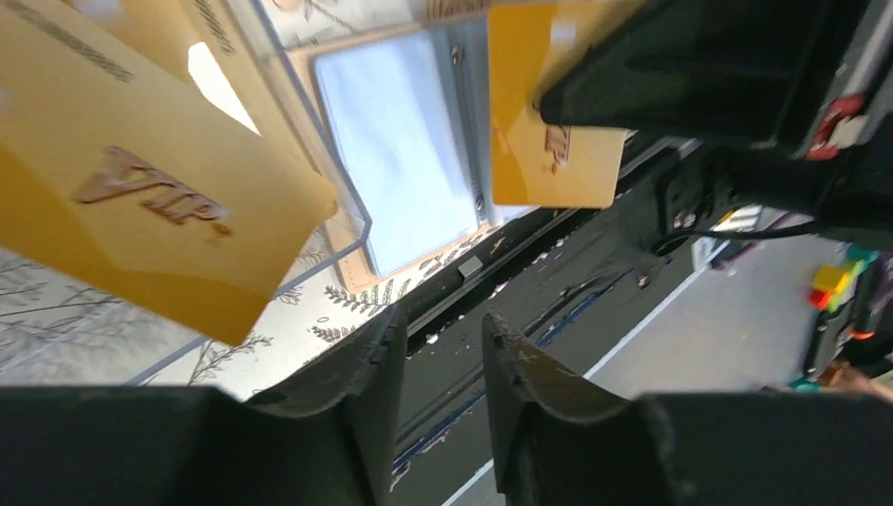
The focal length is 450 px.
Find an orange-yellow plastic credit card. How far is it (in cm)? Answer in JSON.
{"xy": [156, 202], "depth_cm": 11.3}
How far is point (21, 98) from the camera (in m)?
0.102
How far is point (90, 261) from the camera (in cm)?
10.7
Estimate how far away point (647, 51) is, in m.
0.151
